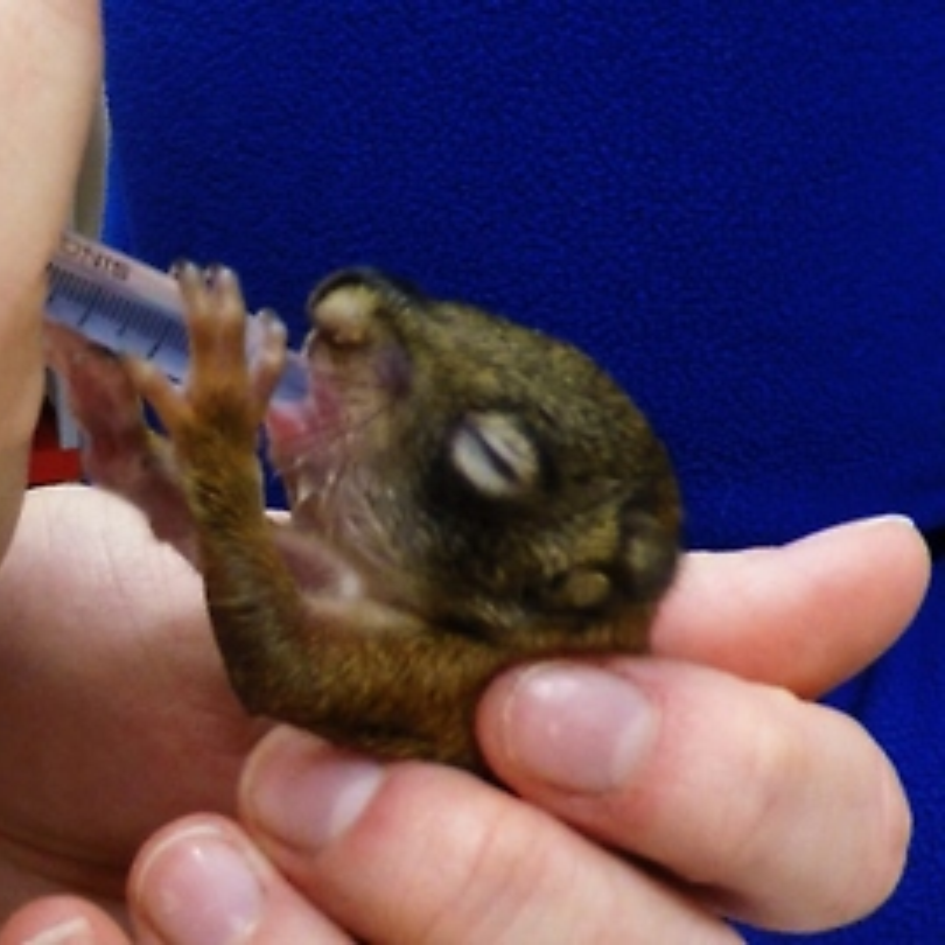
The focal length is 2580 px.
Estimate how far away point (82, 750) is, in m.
0.235
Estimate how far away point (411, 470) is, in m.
0.203
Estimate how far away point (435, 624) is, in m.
0.207
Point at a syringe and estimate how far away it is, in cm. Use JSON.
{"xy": [138, 309], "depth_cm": 19.8}
